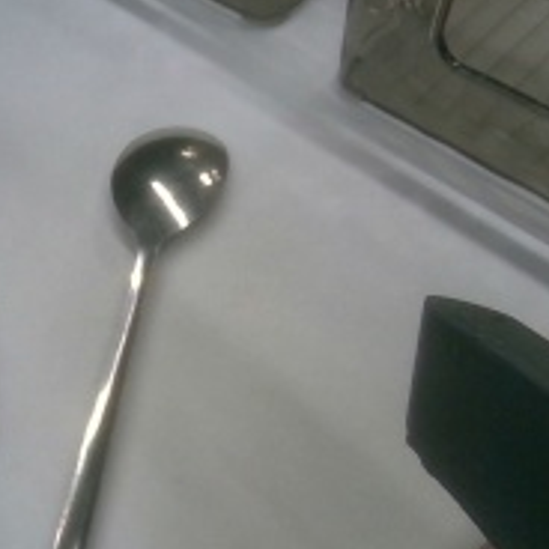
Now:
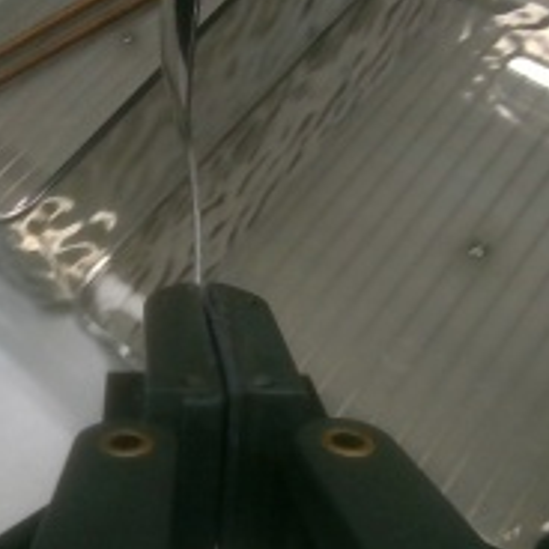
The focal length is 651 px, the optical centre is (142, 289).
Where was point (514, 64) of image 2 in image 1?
out of view
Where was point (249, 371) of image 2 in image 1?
on the gripper
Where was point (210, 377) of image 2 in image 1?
on the gripper
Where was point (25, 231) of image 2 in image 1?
out of view
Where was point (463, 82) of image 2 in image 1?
out of view
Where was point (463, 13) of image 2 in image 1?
out of view
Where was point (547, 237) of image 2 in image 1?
out of view
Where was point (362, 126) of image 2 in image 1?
out of view
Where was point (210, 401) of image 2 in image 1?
on the gripper
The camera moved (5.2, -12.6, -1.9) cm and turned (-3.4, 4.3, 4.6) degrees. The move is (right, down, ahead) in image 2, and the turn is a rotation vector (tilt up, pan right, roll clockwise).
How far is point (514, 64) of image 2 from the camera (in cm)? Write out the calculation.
Same point in image 1: out of view, so can't triangulate
Estimated depth ≈ 28.3 cm
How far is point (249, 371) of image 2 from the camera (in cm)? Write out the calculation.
Same point in image 1: it moves with the camera, so can't triangulate
Estimated depth ≈ 8.1 cm
